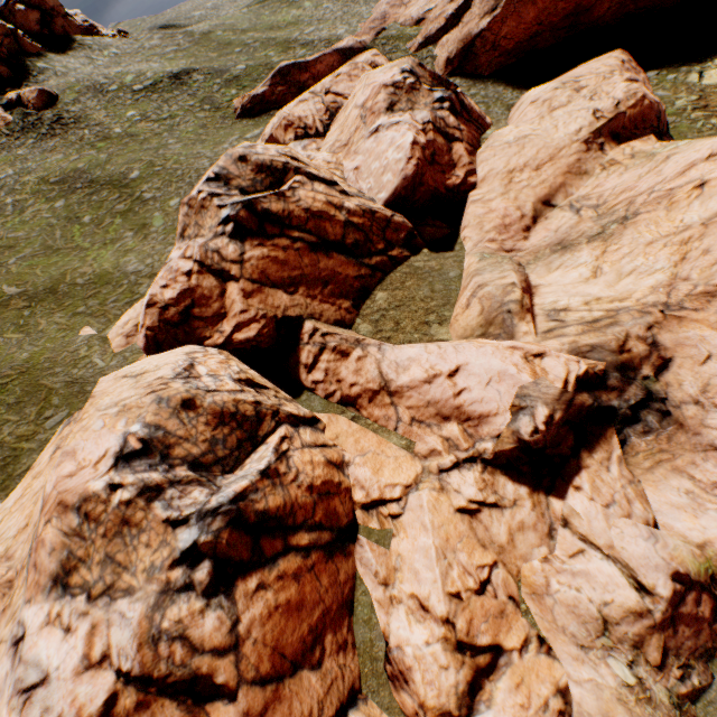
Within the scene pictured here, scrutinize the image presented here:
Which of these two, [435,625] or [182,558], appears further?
[435,625]

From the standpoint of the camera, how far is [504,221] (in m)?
21.9

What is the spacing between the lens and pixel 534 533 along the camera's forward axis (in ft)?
43.3

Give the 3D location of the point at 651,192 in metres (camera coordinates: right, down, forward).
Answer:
(14.42, -8.19, 17.64)

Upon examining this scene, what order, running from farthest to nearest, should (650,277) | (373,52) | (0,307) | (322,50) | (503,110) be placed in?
(322,50)
(373,52)
(503,110)
(0,307)
(650,277)

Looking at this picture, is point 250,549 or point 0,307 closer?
point 250,549

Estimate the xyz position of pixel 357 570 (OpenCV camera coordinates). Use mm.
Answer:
(-21, 8138, 13742)

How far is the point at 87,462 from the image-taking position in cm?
1176

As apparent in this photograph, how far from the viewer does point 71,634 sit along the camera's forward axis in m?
9.22

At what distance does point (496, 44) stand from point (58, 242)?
42581 millimetres

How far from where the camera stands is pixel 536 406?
13703 millimetres

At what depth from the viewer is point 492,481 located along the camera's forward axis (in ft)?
46.7

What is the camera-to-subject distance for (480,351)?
633 inches

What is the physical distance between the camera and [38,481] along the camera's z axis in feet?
51.0

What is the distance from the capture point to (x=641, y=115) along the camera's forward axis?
22688mm

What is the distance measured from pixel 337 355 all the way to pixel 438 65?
37.1 m

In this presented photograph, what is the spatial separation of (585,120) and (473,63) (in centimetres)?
1856

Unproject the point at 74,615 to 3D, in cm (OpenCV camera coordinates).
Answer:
(-756, 685, 955)

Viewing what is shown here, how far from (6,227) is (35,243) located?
532 cm

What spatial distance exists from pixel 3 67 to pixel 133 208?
3526cm

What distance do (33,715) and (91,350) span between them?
1868 centimetres

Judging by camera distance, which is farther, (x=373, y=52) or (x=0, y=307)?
(x=373, y=52)

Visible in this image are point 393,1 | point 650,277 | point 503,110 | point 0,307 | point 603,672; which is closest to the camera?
point 603,672
